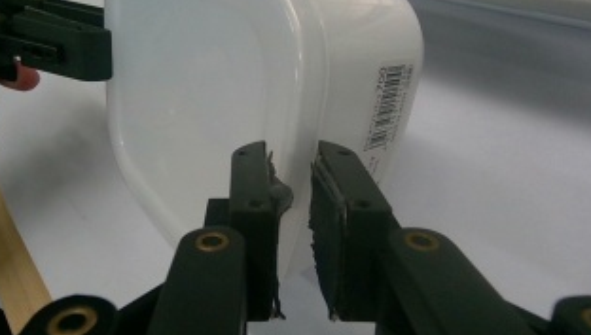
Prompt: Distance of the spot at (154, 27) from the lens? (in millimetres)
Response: 158 mm.

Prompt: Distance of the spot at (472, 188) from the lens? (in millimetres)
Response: 171 mm.

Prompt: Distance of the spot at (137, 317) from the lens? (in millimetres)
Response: 60 mm.

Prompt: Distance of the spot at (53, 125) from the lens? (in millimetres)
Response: 315 mm.

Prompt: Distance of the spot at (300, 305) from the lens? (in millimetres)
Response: 177 mm.

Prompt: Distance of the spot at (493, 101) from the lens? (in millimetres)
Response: 184 mm.

